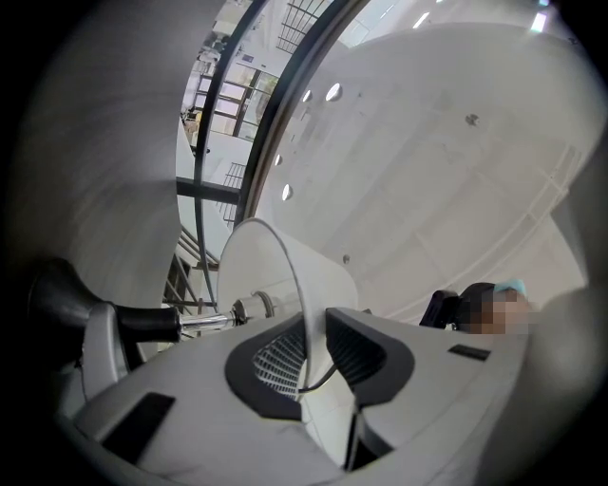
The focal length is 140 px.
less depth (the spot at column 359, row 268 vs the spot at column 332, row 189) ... spot at column 359, row 268
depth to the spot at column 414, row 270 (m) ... 2.11
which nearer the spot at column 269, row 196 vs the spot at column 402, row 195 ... spot at column 402, row 195
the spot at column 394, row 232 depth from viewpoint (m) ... 2.53
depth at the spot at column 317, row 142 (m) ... 4.79
